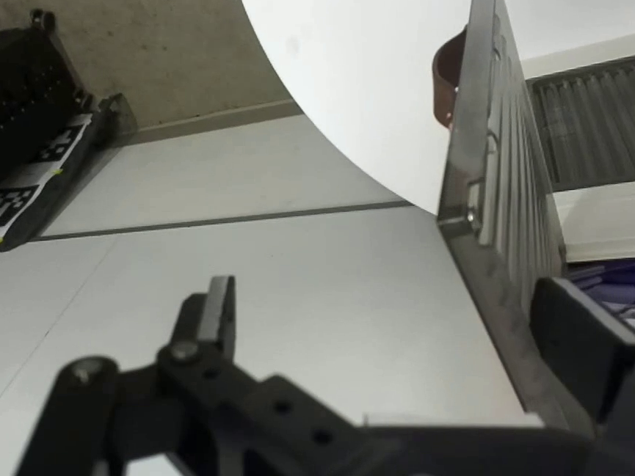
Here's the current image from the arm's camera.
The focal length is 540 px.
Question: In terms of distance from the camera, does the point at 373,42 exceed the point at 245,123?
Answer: Nope

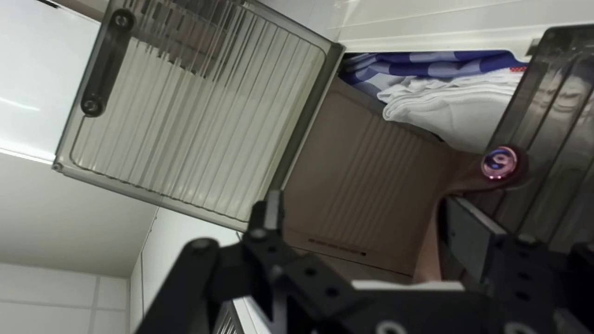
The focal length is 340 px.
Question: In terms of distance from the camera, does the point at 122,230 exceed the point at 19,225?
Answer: Yep

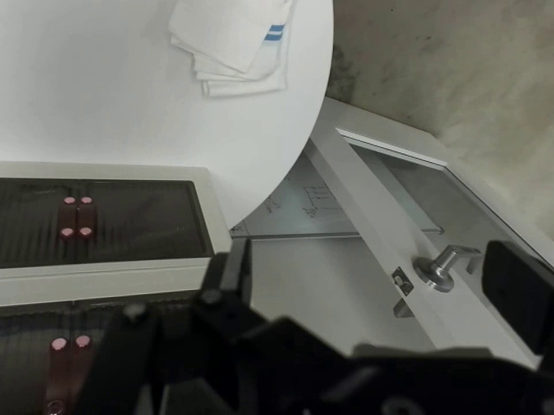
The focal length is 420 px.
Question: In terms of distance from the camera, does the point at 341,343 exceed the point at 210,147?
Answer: Yep

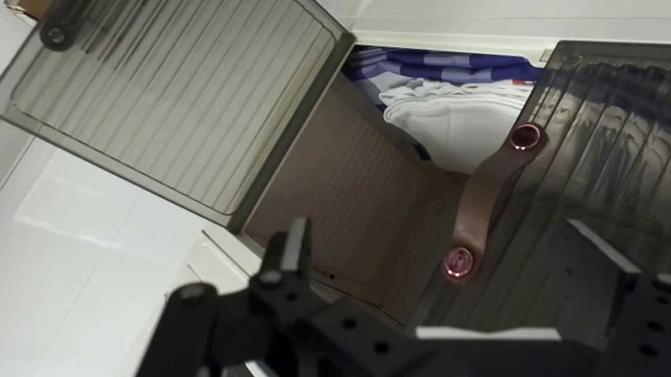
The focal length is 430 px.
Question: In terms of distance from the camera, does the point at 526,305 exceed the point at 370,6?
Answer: Nope

